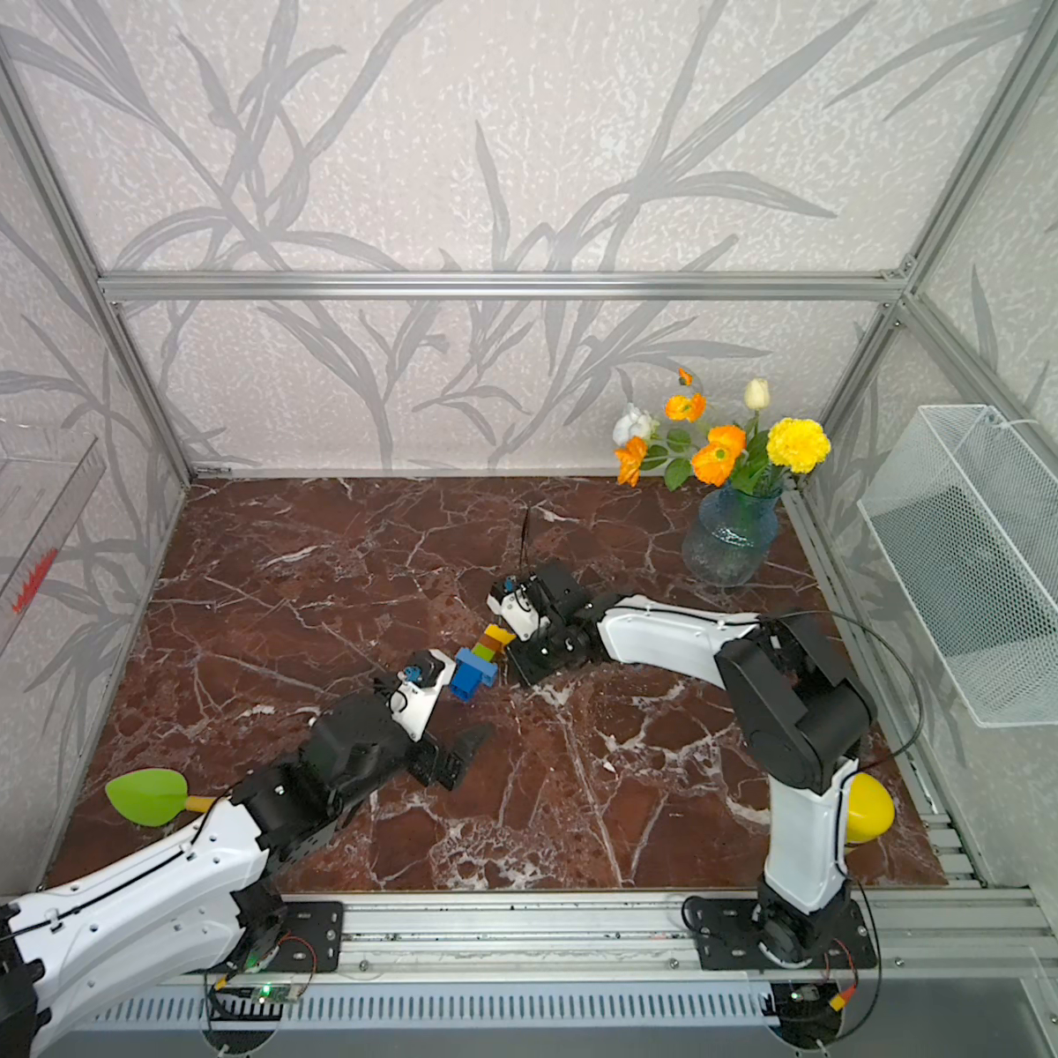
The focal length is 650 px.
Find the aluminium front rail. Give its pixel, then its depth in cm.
(433, 939), 76.3 cm
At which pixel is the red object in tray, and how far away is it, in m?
(42, 568), 0.701 m
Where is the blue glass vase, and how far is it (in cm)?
(730, 532), 99.4 cm
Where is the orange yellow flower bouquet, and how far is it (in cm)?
(754, 458), 88.7 cm
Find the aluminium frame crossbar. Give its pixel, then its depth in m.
(823, 286), 0.958 m
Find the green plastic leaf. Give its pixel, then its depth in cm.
(152, 796), 84.7 cm
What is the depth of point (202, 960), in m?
0.607
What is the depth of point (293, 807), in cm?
59.2
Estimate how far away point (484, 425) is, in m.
1.193
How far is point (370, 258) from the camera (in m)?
0.951
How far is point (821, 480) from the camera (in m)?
1.237
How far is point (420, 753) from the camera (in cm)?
69.6
